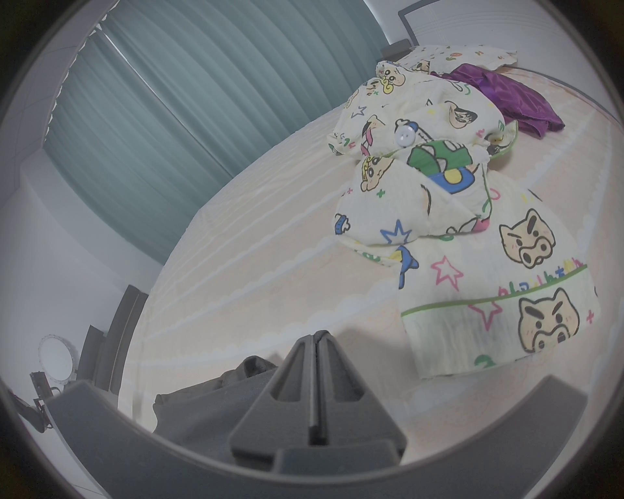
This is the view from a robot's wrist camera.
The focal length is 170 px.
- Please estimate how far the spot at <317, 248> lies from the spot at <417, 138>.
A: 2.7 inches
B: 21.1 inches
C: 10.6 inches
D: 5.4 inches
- D: 5.4 inches
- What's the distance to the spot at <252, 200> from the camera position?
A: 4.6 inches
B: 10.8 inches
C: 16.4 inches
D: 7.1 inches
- C: 16.4 inches
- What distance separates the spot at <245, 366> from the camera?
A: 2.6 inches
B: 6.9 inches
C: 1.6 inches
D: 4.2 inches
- D: 4.2 inches
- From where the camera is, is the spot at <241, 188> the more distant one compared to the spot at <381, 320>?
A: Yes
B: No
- A: Yes
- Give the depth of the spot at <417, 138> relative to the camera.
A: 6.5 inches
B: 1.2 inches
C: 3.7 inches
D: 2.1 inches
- C: 3.7 inches
